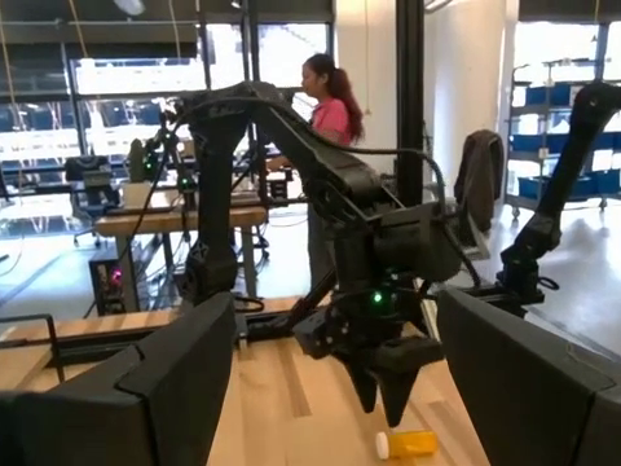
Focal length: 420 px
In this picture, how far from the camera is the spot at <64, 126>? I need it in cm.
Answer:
352.5 centimetres
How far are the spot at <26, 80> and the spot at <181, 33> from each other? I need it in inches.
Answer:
54.2 inches
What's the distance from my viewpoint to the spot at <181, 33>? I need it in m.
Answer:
3.663 metres
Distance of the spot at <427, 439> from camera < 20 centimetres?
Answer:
no
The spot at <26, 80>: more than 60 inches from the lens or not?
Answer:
yes
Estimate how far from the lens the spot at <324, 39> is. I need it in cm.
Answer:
404.8 centimetres
